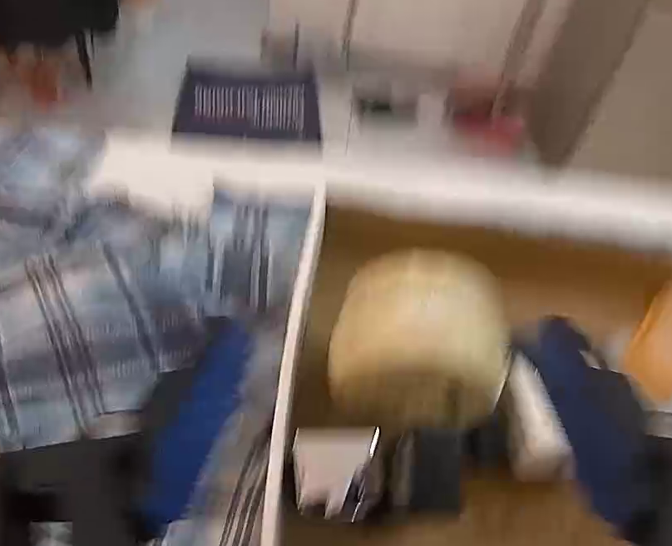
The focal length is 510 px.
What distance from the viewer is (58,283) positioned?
21.9 centimetres

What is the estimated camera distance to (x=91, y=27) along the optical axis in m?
1.153

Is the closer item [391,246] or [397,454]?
[397,454]

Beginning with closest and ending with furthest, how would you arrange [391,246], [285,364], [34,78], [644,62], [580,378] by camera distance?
[580,378] → [285,364] → [391,246] → [644,62] → [34,78]

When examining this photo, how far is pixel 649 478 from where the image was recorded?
0.229 ft

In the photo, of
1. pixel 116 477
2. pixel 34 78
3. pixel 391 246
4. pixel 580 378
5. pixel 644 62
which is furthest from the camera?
pixel 34 78

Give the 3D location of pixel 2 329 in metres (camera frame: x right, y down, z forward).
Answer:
(-0.156, 0.032, 0.202)

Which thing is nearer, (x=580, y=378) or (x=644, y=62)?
(x=580, y=378)

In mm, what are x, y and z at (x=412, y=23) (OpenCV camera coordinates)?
(234, -781, 1462)

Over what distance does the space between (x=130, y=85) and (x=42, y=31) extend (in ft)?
1.330

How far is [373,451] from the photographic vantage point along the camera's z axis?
0.597ft

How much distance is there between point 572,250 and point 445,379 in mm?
136

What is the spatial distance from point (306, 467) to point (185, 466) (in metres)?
0.097

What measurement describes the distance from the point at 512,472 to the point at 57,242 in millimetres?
249

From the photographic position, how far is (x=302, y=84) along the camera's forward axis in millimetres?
1540

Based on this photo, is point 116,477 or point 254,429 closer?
point 116,477

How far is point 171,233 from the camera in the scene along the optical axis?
262mm

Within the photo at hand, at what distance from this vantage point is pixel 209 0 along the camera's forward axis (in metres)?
1.806

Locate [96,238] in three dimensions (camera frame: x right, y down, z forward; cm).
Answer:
(-12.2, -1.4, 24.1)

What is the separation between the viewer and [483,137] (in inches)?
59.28

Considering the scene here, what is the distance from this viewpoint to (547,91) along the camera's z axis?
1.453 meters

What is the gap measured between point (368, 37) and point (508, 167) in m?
0.615

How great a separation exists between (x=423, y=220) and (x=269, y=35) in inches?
60.53
